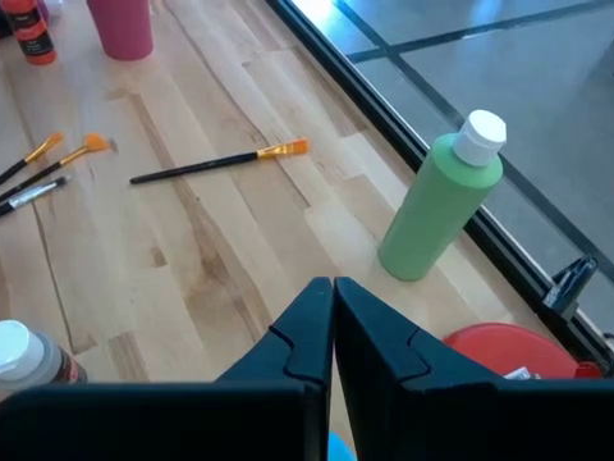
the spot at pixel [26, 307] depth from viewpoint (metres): 0.319
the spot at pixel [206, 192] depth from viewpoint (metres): 0.402
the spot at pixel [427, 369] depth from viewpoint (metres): 0.063
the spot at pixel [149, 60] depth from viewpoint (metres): 0.500
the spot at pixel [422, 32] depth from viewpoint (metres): 2.204
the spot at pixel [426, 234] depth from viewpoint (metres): 0.320
